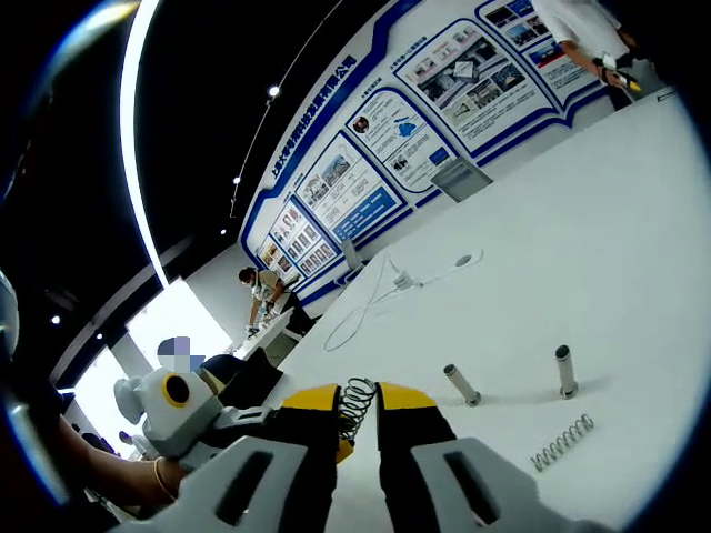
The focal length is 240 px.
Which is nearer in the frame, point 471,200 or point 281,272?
point 471,200

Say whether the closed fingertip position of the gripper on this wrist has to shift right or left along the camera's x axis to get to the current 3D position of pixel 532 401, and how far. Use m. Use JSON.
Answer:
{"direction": "right", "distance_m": 0.144}

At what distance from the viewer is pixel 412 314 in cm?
44.6

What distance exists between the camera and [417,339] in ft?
1.195

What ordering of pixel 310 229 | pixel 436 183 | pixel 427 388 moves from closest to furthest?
pixel 427 388
pixel 436 183
pixel 310 229

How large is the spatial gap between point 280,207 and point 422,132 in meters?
2.343

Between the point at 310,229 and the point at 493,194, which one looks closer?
the point at 493,194

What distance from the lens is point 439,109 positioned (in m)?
1.552

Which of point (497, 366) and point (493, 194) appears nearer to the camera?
point (497, 366)

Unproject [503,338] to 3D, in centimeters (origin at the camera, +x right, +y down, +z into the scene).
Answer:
(16.7, 7.3, 22.7)

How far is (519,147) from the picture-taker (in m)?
1.396

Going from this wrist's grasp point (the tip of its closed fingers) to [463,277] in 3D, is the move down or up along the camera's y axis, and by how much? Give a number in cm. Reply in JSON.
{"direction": "up", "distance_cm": 5.8}

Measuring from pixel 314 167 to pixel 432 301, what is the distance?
2.622 m

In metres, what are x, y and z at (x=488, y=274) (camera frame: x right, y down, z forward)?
(0.220, 0.000, 0.359)

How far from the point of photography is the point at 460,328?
30.5cm

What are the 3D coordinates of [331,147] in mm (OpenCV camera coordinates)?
(-313, -1415, 2298)

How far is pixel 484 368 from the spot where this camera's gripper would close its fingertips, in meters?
0.164

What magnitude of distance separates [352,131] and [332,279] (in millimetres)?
2269

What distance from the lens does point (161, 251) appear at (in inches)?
111.03

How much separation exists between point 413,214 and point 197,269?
13.916 feet

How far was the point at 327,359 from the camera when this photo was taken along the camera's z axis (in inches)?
21.81

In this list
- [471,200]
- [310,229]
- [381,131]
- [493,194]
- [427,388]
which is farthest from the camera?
[310,229]

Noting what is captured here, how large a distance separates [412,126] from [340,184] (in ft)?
3.621

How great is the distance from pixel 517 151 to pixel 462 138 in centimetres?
49.6

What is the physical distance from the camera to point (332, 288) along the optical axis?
12.627 ft

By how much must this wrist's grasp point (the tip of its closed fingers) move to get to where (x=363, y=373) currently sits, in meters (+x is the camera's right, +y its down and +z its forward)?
(0.003, 0.112, 0.260)

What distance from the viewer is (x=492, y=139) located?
148.6 cm
